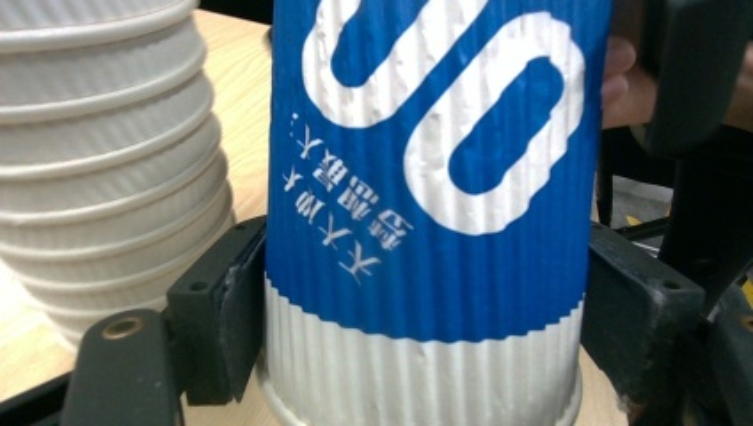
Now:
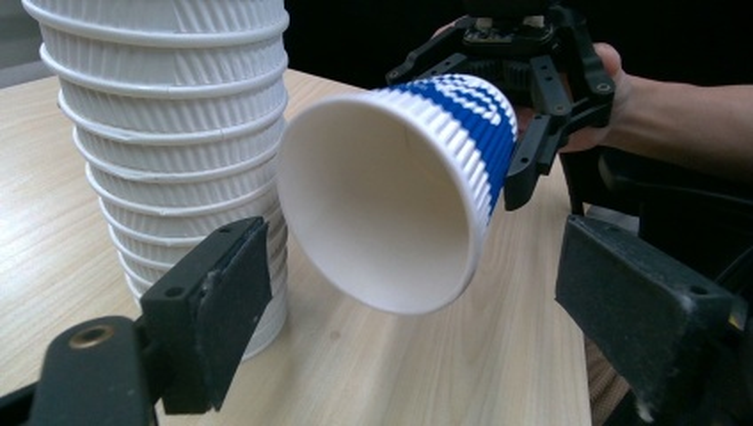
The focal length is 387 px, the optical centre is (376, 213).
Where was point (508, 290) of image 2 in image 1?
hidden
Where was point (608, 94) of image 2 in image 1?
moved
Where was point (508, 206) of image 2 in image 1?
moved
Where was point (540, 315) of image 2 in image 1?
hidden
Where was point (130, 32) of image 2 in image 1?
out of view
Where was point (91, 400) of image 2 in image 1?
on the gripper
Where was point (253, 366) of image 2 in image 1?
hidden
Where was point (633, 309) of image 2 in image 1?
on the gripper
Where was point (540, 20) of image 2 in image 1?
out of view
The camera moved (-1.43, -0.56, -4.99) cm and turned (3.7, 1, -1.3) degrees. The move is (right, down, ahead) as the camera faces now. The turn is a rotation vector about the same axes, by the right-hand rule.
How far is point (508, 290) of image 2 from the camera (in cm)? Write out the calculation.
In image 1: hidden, so can't triangulate
Estimated depth ≈ 28.4 cm
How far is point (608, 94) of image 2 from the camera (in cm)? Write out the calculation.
In image 1: it moved, so can't triangulate
Estimated depth ≈ 16.9 cm
